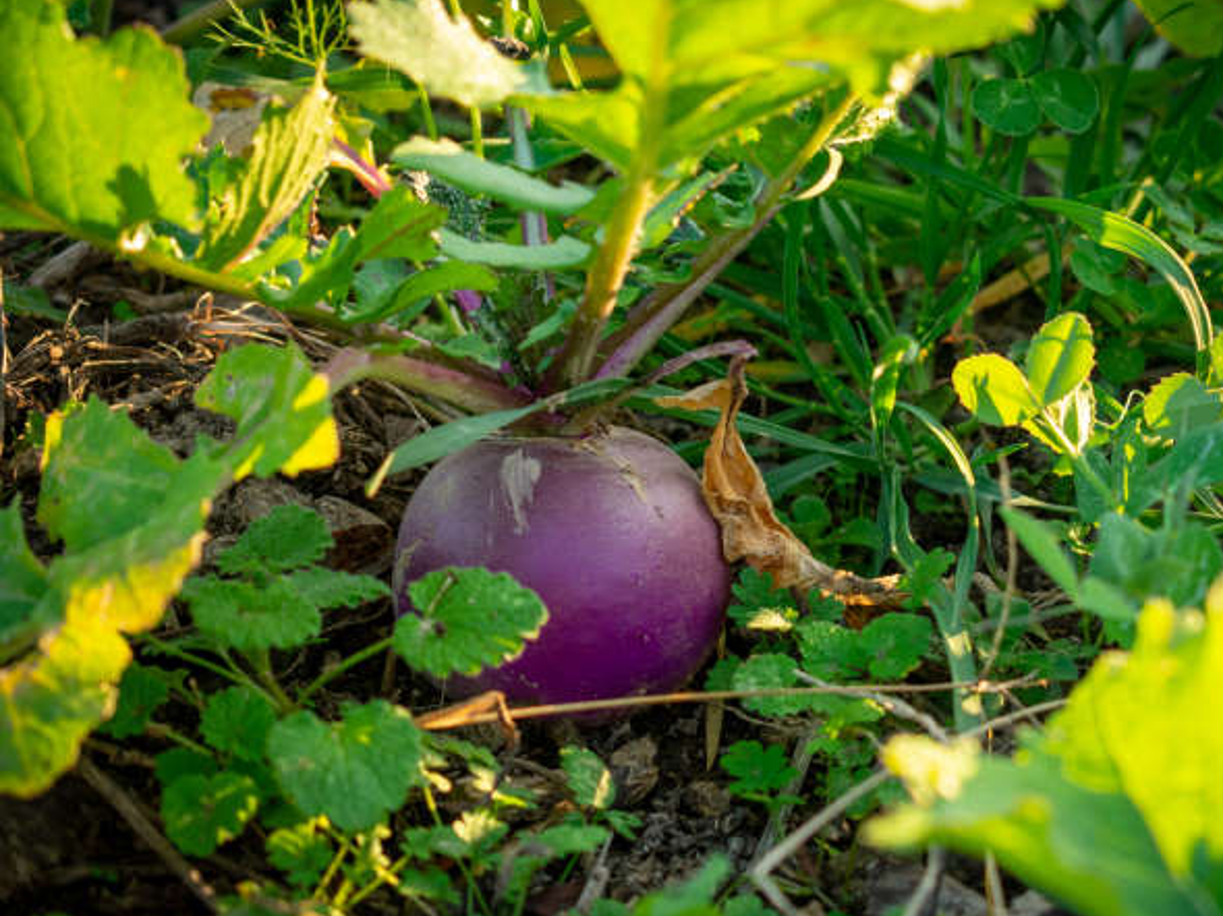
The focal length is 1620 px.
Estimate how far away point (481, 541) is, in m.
0.444
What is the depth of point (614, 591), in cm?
44.7
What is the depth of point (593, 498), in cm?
45.0
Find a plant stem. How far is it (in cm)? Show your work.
Location: (714, 258)
Opposite edges: (602, 378), (855, 98)
Size in pixels = sqrt((855 - 602)**2 + (378 - 98)**2) = 377 px
Actual size ~ 11.2 cm
Depth = focal length * actual size / size in pixels = 1620 * 11.2 / 377 = 48.1 cm
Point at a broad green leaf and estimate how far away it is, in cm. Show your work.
Location: (490, 177)
Opposite edges: (394, 150), (585, 206)
Size in pixels = sqrt((585 - 394)**2 + (206 - 150)**2) = 199 px
Actual size ~ 4.9 cm
Depth = focal length * actual size / size in pixels = 1620 * 4.9 / 199 = 39.9 cm
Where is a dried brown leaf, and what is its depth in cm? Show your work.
Location: (757, 506)
Opposite edges: (685, 394), (848, 604)
Size in pixels = sqrt((848 - 685)**2 + (604 - 394)**2) = 266 px
Actual size ~ 8.0 cm
Depth = focal length * actual size / size in pixels = 1620 * 8.0 / 266 = 48.7 cm
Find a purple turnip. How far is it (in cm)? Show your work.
Location: (581, 558)
Opposite edges: (423, 483), (718, 628)
Size in pixels = sqrt((718 - 423)**2 + (628 - 483)**2) = 329 px
Actual size ~ 9.1 cm
Depth = focal length * actual size / size in pixels = 1620 * 9.1 / 329 = 44.8 cm
